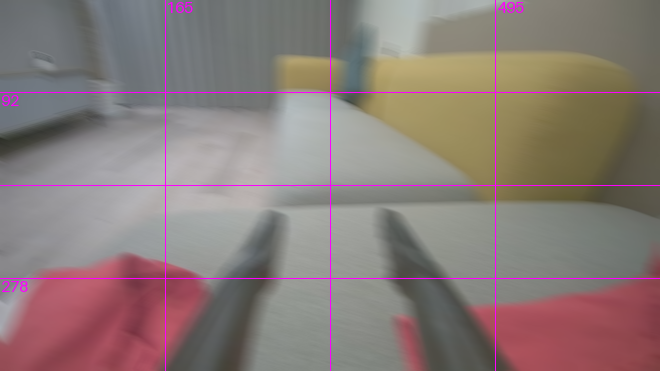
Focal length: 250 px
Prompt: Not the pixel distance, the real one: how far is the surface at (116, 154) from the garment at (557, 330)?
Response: 2204 millimeters

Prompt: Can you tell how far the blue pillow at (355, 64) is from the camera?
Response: 1767 millimeters

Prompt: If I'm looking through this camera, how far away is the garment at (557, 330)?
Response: 225 millimeters

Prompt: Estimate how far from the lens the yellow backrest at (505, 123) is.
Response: 645 millimeters

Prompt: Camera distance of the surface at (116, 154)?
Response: 1636 millimeters

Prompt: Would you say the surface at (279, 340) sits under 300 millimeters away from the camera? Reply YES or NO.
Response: YES

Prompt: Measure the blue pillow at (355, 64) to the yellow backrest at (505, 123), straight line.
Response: 1374 millimeters

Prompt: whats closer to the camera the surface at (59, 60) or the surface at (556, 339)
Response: The surface at (556, 339)

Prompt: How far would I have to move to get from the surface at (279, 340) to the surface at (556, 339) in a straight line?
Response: 251 millimeters

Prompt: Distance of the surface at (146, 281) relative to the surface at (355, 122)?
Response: 1106 millimeters

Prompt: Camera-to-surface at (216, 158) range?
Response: 1670 millimeters

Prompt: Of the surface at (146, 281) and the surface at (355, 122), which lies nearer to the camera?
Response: The surface at (146, 281)

